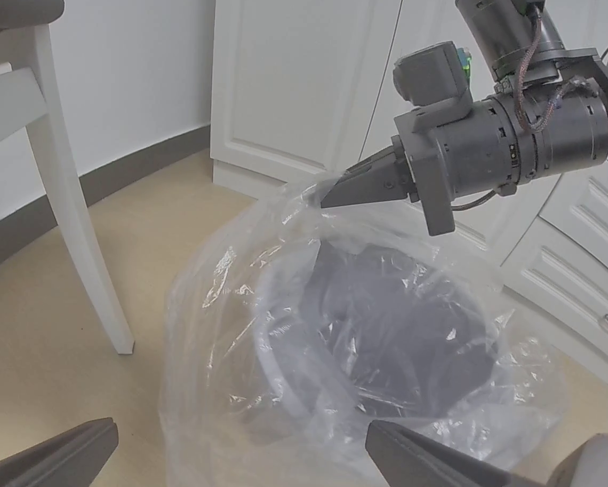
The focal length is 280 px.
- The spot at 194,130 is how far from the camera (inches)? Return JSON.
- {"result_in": 36.9}
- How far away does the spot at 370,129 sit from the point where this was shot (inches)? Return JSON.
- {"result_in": 23.2}
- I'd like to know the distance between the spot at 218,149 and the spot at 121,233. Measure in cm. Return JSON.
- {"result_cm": 35.4}
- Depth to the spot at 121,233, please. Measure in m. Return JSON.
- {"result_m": 0.562}
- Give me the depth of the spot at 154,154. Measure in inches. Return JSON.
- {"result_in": 31.1}
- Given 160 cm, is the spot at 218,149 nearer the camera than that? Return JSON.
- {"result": true}
